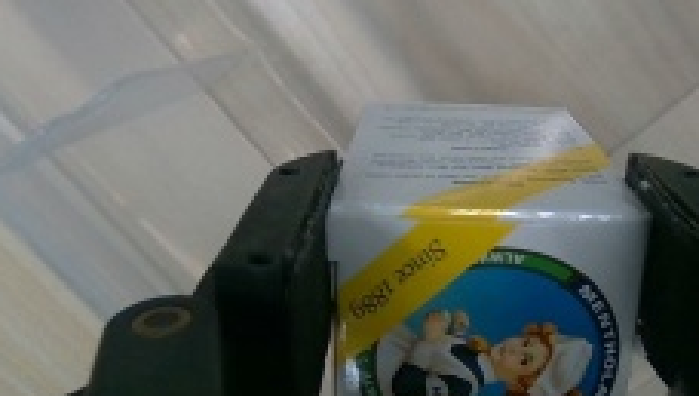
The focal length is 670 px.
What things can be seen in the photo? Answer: A printed box, black gripper jaws, clear plastic
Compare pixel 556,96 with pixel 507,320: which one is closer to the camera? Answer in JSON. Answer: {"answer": "pixel 507,320"}
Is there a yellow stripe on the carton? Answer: Yes, a yellow stripe runs across it.
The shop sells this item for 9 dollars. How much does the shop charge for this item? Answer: 9 dollars
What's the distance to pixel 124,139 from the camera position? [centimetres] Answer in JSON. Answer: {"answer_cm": 20.3}
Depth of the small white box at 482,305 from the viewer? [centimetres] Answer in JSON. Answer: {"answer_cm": 8.2}
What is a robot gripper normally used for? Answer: Grasping and holding objects
